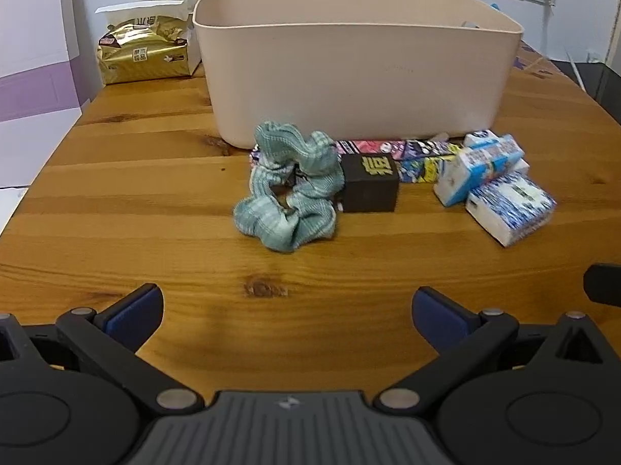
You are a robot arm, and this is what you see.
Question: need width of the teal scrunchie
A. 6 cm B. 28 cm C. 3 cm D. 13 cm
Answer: A.

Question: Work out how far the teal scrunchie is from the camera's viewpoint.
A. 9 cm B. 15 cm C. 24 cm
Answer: C.

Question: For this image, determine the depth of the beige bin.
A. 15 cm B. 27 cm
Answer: B.

